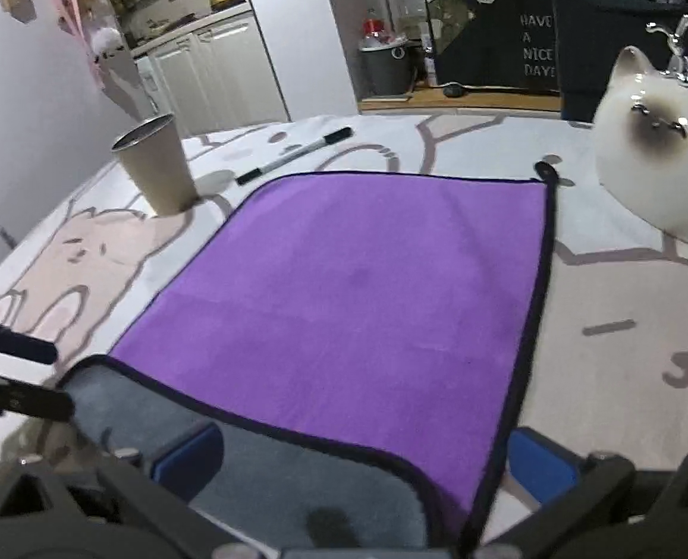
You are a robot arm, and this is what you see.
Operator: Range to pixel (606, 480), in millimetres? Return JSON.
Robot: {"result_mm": 69}
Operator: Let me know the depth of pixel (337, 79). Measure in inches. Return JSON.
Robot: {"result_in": 81.2}
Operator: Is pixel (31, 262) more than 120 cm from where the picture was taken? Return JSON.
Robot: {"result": false}
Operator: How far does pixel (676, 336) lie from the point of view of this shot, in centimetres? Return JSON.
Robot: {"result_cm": 20.4}
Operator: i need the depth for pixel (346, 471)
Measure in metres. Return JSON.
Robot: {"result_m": 0.189}
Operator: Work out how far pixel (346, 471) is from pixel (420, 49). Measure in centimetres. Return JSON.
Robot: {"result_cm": 226.0}
